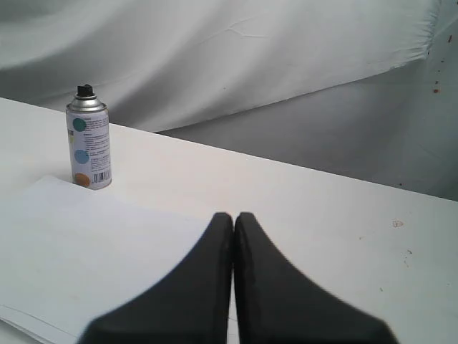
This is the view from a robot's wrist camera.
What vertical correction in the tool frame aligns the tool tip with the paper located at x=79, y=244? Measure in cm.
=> 18.0 centimetres down
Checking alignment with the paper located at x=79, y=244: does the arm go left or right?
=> left
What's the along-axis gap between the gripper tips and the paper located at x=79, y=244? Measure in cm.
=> ~27.4 centimetres
